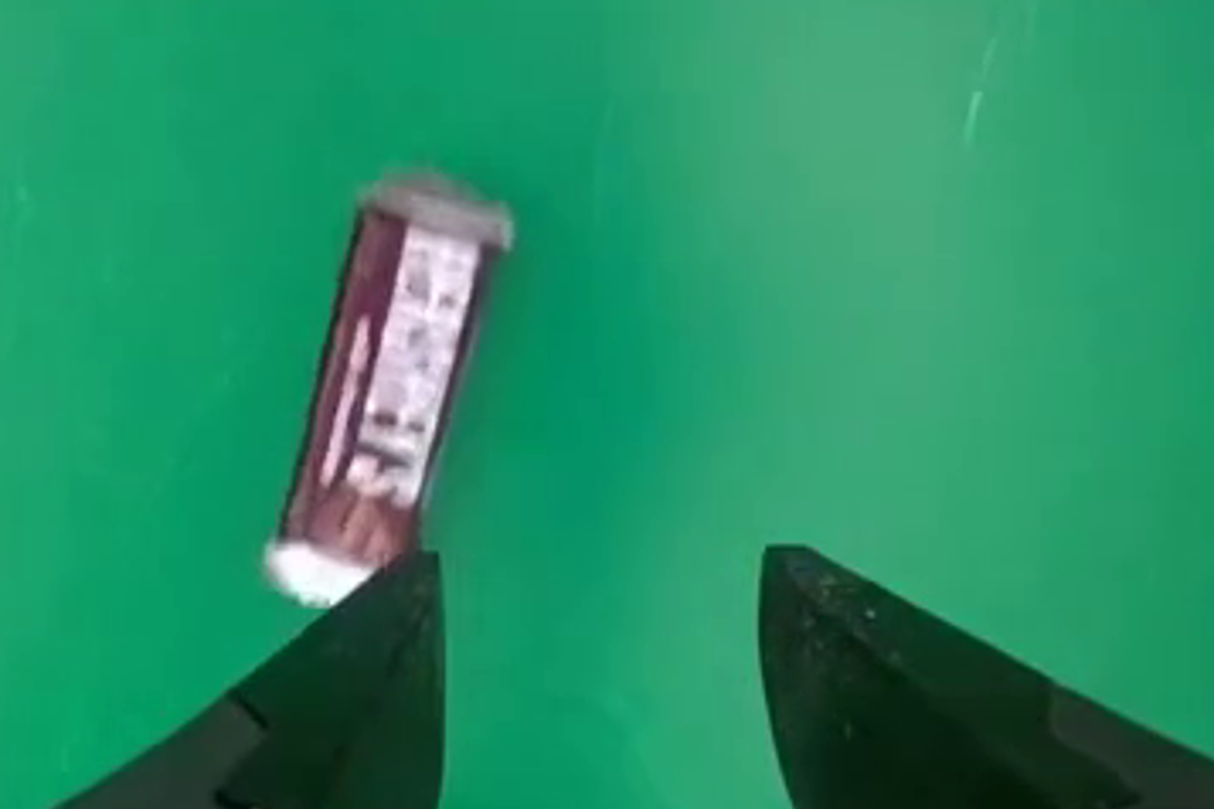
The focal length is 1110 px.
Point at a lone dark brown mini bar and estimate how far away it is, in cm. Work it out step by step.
Position in the image: (385, 389)
Endpoints: (332, 561), (444, 190)
Apparent span = √((444 - 332)² + (561 - 190)²) = 388 px
Physical span ≈ 7.6 cm
Depth = focal length × physical span / apparent span = 1110 × 7.6 / 388 = 21.7 cm
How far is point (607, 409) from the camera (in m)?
0.22
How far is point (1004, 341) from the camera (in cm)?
21.3
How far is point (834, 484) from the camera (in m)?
0.22
